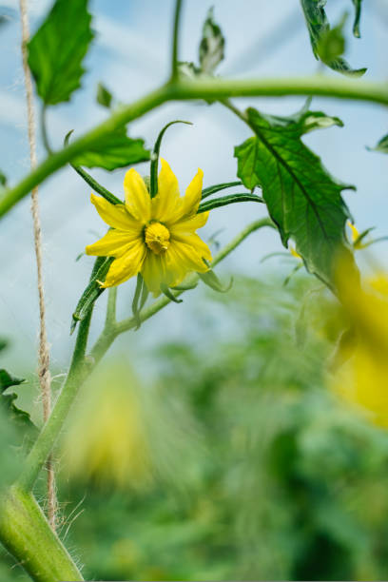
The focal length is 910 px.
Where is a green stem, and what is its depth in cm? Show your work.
Position in the image: (164, 301)
Edge pixels: (90, 355), (269, 220)
Span in the image = sqrt((269 - 90)^2 + (355 - 220)^2) = 224 px
Real span: about 5.0 cm
Depth = focal length * real span / span in the image = 910 * 5.0 / 224 = 20.3 cm
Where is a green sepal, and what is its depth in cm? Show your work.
Position in the image: (156, 157)
Edge pixels: (149, 193), (172, 121)
Span in the image = sqrt((172 - 149)^2 + (193 - 121)^2) = 76 px
Real span: about 1.5 cm
Depth = focal length * real span / span in the image = 910 * 1.5 / 76 = 18.0 cm
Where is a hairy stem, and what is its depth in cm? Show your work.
Position in the image: (57, 410)
Edge pixels: (25, 490), (91, 311)
Span in the image = sqrt((91 - 25)^2 + (490 - 311)^2) = 191 px
Real span: about 4.0 cm
Depth = focal length * real span / span in the image = 910 * 4.0 / 191 = 19.1 cm
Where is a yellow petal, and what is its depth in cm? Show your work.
Position in the image: (166, 196)
Edge pixels: (164, 160), (165, 223)
Span in the image = sqrt((165 - 164)^2 + (223 - 160)^2) = 63 px
Real span: about 1.3 cm
Depth = focal length * real span / span in the image = 910 * 1.3 / 63 = 18.8 cm
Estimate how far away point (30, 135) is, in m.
0.213
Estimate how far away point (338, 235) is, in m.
0.186
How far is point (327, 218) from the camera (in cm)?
18.5
